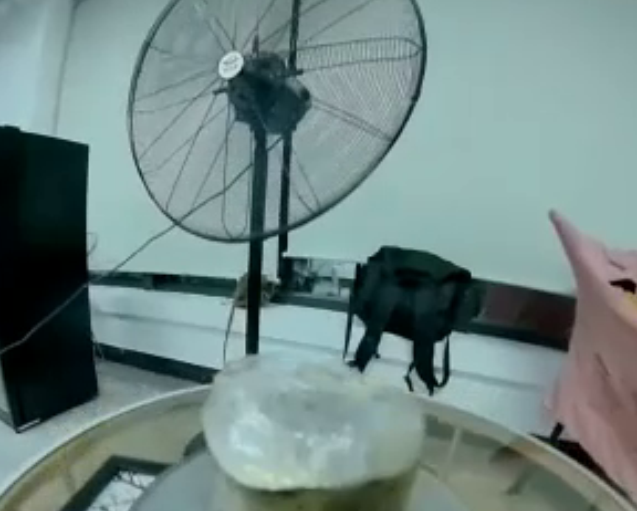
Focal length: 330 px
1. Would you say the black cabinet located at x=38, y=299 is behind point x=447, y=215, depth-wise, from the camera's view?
no
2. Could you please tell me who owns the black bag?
I'm sorry, but I can't tell from the photo who owns it.
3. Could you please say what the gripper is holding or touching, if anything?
I'm afraid that isn't clear from this view.
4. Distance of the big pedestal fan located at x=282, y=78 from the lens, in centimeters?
84
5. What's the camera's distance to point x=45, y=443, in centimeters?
83
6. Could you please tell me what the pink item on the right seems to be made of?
It seems to be made of fabric.
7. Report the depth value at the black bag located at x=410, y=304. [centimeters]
123
